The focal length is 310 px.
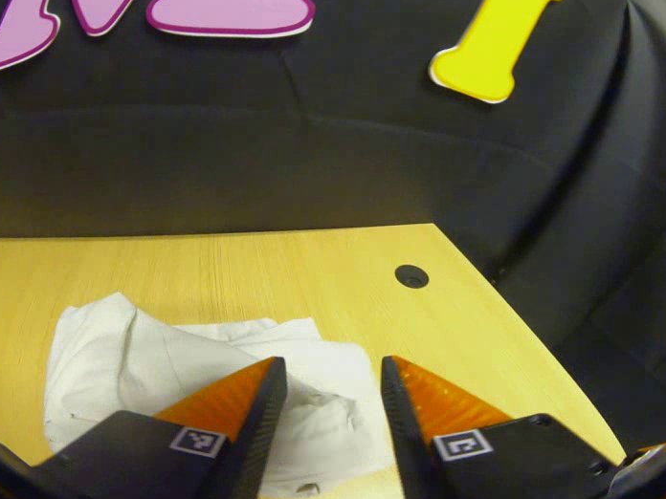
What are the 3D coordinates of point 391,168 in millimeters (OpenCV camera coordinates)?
(85, -131, 419)

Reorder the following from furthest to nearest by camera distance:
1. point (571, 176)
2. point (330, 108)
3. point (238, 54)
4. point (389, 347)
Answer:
point (571, 176) > point (389, 347) > point (330, 108) > point (238, 54)

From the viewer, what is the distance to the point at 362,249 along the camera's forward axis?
1.645 ft

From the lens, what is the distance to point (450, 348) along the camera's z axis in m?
0.369

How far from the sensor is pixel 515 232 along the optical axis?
0.624 m

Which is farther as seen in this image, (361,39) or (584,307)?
(584,307)

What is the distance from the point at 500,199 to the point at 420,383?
53.6 centimetres

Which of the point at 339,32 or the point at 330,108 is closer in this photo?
the point at 339,32

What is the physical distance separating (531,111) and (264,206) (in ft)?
1.495

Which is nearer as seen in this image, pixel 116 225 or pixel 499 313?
pixel 116 225

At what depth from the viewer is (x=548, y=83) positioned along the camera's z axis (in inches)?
12.68

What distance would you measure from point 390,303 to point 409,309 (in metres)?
0.027

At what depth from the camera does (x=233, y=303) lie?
0.367 m

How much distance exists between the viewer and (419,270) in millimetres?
485

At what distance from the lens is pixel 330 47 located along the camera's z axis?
0.241 meters

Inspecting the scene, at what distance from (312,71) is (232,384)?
0.308 m

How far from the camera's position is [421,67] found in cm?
28.2

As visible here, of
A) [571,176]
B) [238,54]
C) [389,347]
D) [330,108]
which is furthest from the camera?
[571,176]

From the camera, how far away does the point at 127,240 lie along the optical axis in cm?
40.8

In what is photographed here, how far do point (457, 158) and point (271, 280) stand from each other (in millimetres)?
347

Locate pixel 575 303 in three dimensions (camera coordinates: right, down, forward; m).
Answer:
(0.554, 0.157, 0.534)

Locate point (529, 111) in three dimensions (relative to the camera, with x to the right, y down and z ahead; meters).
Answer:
(0.314, -0.242, 0.366)

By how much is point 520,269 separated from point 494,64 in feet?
1.769
